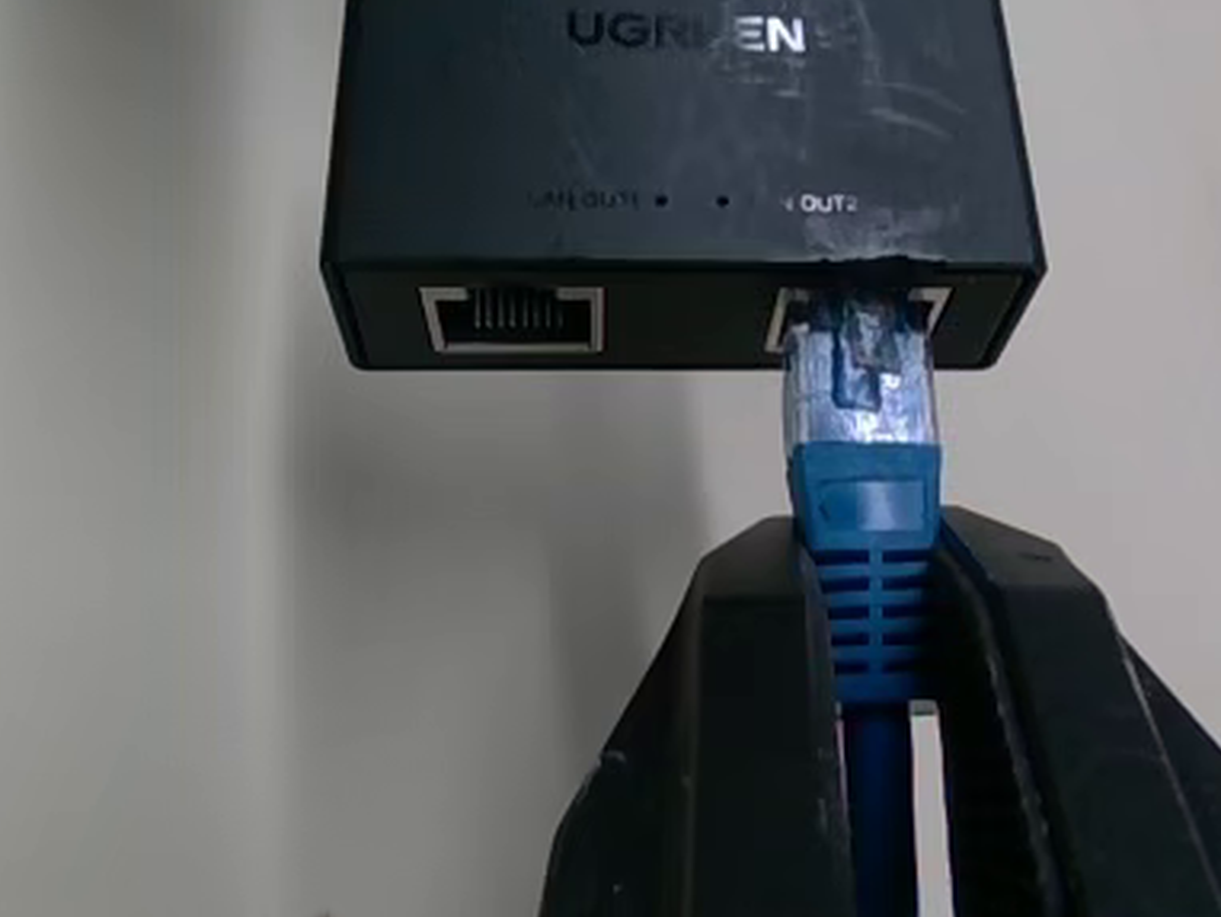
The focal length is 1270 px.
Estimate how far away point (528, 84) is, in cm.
10.2
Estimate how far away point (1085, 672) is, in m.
0.073
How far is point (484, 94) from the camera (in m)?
0.102
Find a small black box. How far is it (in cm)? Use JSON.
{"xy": [672, 87], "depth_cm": 10.4}
